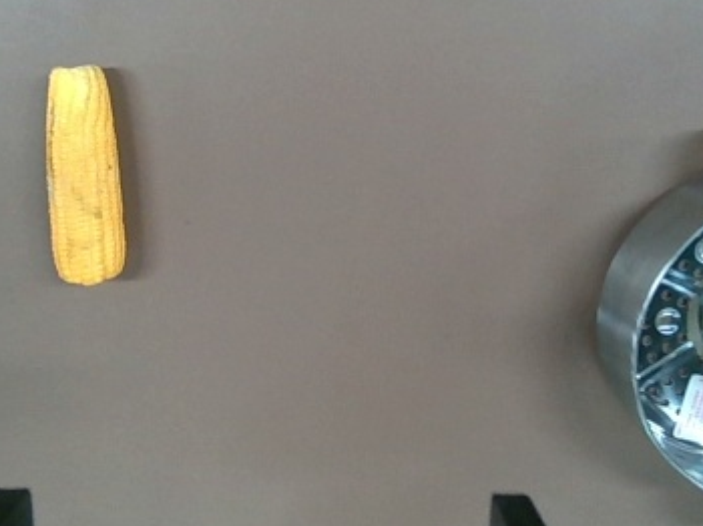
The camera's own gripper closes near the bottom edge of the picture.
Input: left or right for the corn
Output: left
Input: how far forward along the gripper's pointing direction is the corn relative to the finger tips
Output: 39 centimeters
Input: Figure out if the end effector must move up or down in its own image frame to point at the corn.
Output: up
